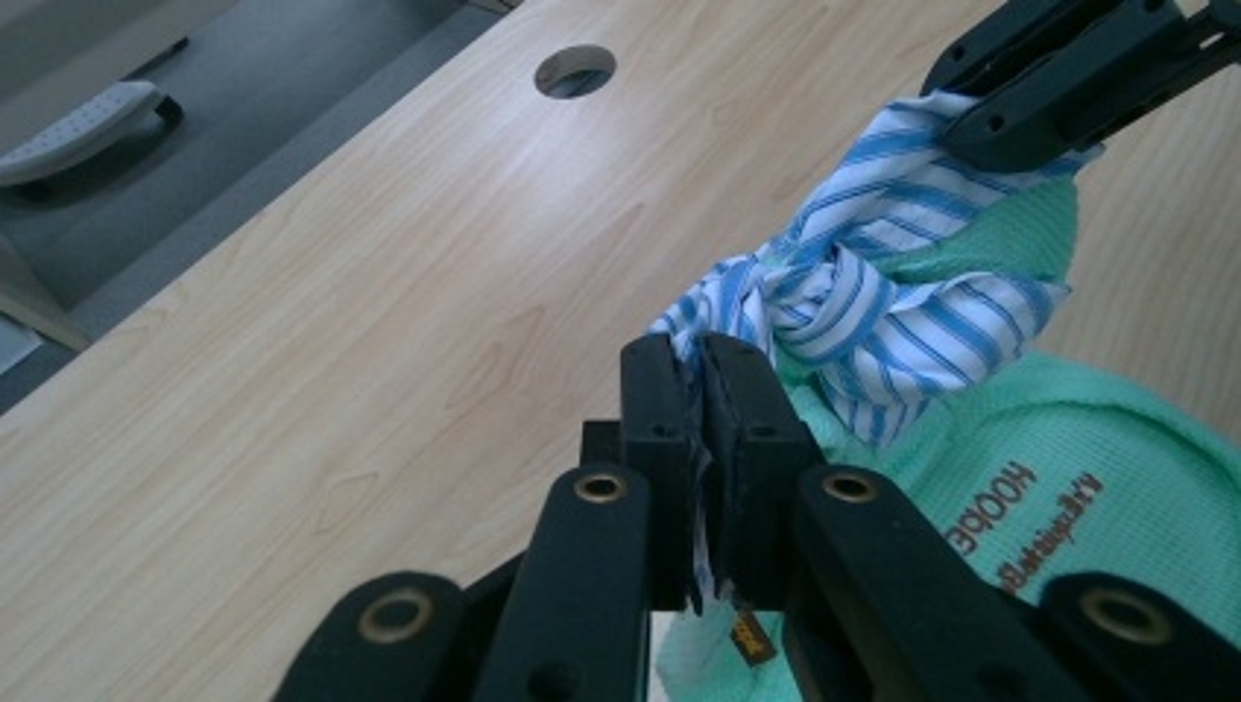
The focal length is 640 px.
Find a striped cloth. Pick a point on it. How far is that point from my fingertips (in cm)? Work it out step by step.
Where the fingertips would meet: at (675, 393), depth ≈ 11.4 cm
Striped cloth: at (894, 343), depth ≈ 13.7 cm
Forward = object depth - fingertip depth = 13.7 - 11.4 = 2.3 cm
Right of the fingertips ≈ 5.0 cm
Down from the fingertips ≈ -0.9 cm
Straight-line distance = sqrt(forward^2 + right^2 + down^2) = sqrt(2.3^2 + 5.0^2 + (-0.9)^2) = 5.6 cm
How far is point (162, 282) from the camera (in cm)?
117.3
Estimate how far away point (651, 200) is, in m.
0.31
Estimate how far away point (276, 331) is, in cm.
30.6
